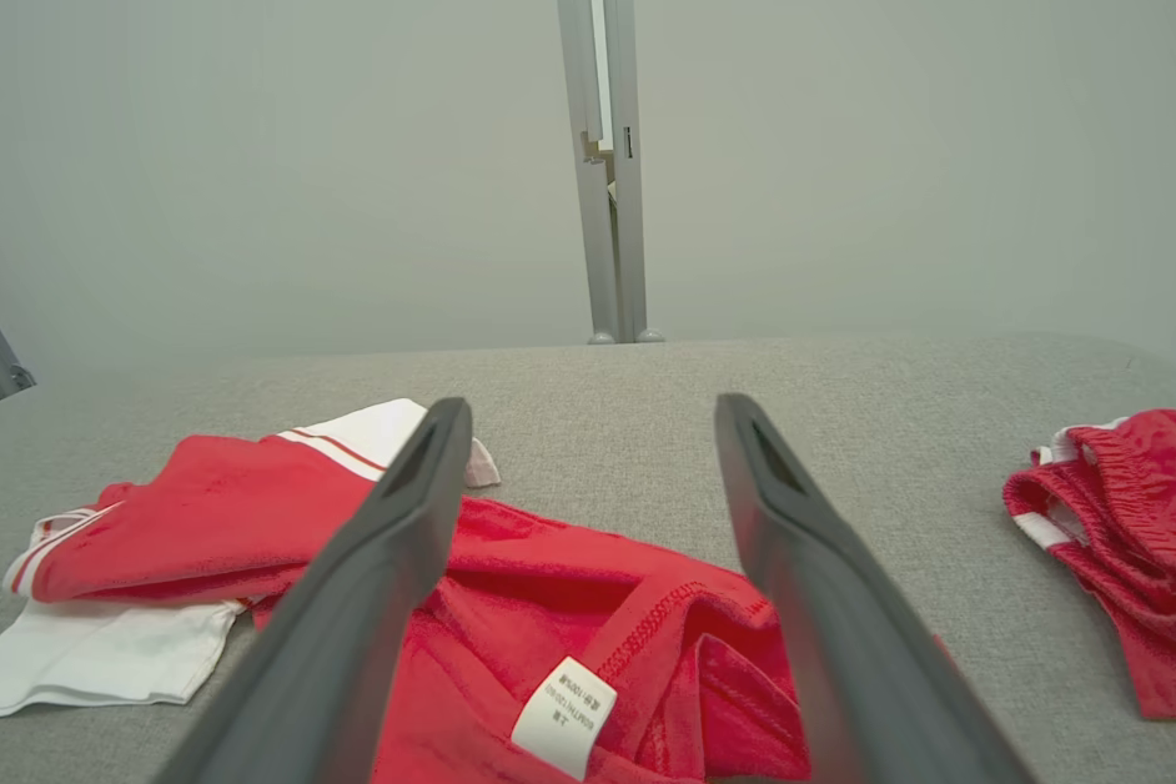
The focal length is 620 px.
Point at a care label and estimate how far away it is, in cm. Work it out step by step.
Pixel: (557, 724)
Endpoints: (544, 759), (593, 673)
Apparent span = √((593 - 544)² + (759 - 673)²) = 99 px
Physical span ≈ 2.9 cm
Depth = focal length × physical span / apparent span = 620 × 2.9 / 99 = 18.2 cm
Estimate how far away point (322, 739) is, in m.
0.058
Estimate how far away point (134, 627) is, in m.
0.290
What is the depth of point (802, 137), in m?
0.691
